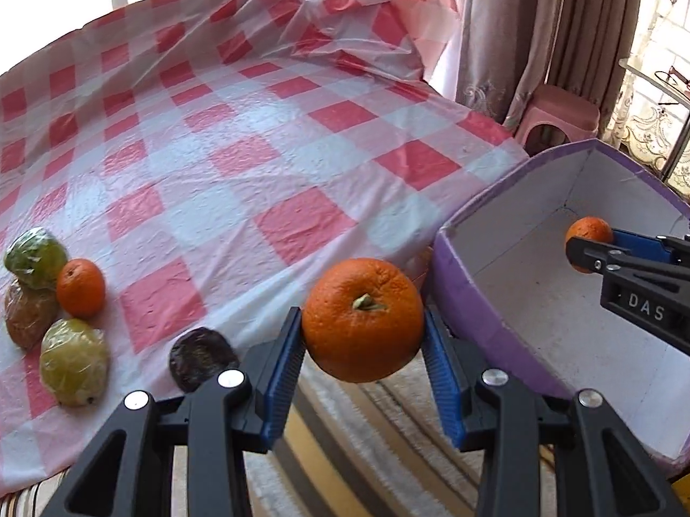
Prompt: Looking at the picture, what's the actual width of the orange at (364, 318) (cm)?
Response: Best guess: 4.0 cm.

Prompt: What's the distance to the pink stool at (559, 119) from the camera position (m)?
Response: Its depth is about 0.954 m.

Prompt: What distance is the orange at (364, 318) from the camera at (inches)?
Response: Close to 3.8 in.

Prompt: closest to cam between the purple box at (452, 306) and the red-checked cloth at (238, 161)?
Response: The purple box is nearer the lens.

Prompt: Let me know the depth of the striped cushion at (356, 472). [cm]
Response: I'd estimate 10.7 cm.

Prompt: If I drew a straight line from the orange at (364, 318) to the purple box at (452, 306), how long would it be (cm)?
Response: Around 12.6 cm.

